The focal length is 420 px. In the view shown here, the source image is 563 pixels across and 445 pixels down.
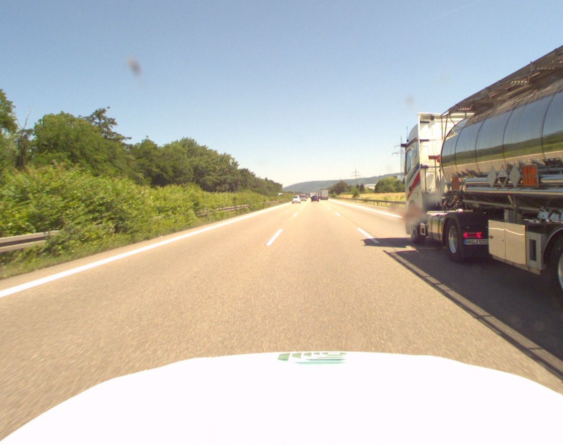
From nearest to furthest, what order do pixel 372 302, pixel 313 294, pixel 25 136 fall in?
pixel 372 302
pixel 313 294
pixel 25 136

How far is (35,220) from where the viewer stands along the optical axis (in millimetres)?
10823

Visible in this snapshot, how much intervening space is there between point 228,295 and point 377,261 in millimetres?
4168

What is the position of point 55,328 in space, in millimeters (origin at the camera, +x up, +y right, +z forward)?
(-1230, -2655, 5333)

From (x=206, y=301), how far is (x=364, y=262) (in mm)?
4386

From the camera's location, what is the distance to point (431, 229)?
11.1m

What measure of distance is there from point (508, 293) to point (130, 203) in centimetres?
1260

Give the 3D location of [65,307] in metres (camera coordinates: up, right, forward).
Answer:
(-1.16, -3.03, 6.32)

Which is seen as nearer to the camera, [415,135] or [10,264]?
[10,264]

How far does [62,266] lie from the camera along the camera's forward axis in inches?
398

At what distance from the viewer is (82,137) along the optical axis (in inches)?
2328

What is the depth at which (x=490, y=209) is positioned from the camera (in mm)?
9035

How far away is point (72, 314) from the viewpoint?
5.96m

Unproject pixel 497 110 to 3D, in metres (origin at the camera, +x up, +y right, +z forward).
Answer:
(2.35, 4.62, 8.63)

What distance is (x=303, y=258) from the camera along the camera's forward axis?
10502mm

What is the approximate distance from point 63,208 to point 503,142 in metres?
10.5

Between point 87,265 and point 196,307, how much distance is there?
5.29 m

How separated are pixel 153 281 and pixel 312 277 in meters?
2.89

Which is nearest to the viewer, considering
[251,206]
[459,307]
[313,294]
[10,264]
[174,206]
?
[459,307]

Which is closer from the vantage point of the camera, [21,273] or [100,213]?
[21,273]

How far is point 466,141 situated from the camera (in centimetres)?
875

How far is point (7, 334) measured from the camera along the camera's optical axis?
202 inches

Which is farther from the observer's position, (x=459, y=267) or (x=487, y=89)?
(x=459, y=267)
